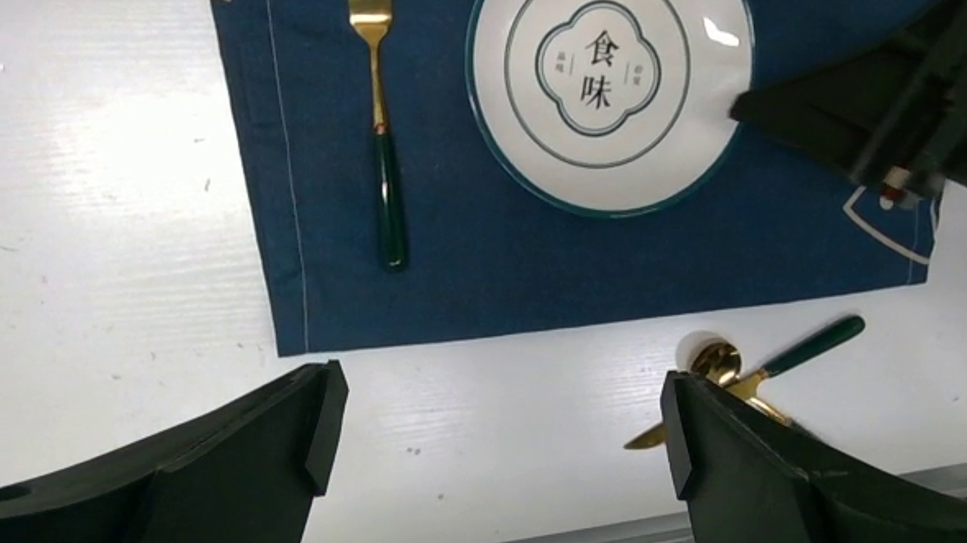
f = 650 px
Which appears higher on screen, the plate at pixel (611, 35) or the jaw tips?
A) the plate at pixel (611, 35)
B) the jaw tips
A
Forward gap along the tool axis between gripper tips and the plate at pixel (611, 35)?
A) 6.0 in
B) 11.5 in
B
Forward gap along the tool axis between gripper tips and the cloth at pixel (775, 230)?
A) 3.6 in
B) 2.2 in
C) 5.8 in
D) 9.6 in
D
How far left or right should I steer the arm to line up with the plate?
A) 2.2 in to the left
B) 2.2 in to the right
B
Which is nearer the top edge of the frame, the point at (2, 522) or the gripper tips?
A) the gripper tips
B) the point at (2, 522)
A
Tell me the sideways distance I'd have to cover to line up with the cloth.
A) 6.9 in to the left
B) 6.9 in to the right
B
